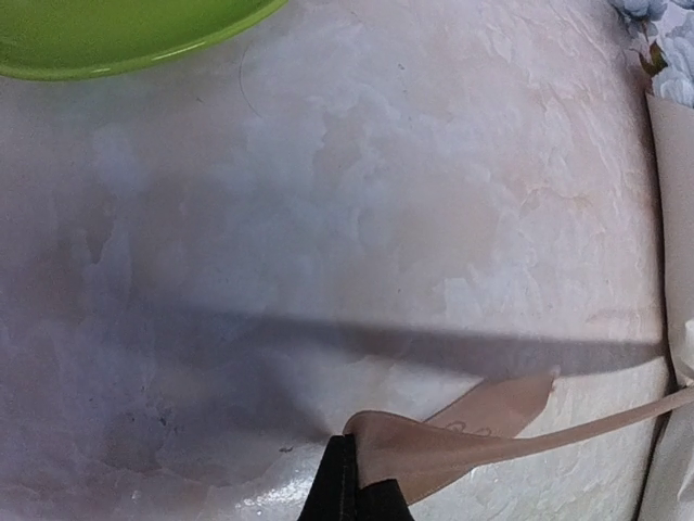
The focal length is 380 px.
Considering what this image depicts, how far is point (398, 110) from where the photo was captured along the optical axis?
0.442 feet

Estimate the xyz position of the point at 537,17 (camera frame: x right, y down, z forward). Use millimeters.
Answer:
(115, -148, 181)

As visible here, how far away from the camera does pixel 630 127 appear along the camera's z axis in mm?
213

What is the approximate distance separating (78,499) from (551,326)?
7.87 inches

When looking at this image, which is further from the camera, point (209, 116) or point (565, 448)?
point (565, 448)

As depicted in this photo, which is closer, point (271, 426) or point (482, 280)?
point (271, 426)

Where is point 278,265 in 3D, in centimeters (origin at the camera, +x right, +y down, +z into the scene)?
(-2.1, 0.1, 11.4)

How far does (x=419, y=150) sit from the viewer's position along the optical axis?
0.137m

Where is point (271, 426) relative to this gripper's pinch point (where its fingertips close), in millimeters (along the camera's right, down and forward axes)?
(-25, 0, 15)

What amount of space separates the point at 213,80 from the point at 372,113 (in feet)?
0.186

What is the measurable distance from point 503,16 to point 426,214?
13.3 cm

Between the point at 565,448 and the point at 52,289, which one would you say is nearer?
the point at 52,289

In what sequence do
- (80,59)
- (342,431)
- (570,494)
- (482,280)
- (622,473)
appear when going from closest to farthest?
(80,59) < (342,431) < (482,280) < (570,494) < (622,473)

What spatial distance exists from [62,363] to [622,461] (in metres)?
0.308

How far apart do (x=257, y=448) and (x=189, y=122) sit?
0.103m

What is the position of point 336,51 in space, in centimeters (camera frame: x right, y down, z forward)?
(-0.4, -7.7, 12.7)

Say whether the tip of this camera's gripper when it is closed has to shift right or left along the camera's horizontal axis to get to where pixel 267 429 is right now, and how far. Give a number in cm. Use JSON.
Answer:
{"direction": "left", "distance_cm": 2.6}

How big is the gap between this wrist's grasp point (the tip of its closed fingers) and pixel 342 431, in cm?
2.5

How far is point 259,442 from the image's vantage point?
0.354ft

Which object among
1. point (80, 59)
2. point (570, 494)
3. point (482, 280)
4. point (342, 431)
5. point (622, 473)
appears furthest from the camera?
point (622, 473)

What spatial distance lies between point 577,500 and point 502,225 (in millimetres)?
173

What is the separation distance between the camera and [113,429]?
0.091 metres

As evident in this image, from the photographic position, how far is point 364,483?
0.071 m

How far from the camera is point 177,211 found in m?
0.104

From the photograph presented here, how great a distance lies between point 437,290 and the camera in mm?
135

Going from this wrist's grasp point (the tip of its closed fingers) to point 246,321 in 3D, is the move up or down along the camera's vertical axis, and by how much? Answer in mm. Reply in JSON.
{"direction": "up", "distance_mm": 33}

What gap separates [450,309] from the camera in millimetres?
137
